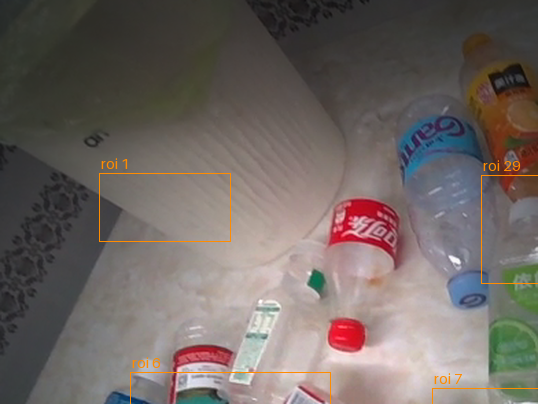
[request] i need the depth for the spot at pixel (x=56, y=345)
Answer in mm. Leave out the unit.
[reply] 795
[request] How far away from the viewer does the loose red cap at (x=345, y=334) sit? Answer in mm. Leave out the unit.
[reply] 418
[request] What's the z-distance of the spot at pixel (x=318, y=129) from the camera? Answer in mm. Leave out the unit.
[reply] 567
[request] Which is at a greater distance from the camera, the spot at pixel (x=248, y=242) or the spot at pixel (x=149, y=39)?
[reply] spot at pixel (x=248, y=242)
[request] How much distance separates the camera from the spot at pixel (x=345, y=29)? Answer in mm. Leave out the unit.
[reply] 757
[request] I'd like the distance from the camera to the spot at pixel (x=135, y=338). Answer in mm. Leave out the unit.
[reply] 678
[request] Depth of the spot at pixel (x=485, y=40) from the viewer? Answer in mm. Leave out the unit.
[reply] 508
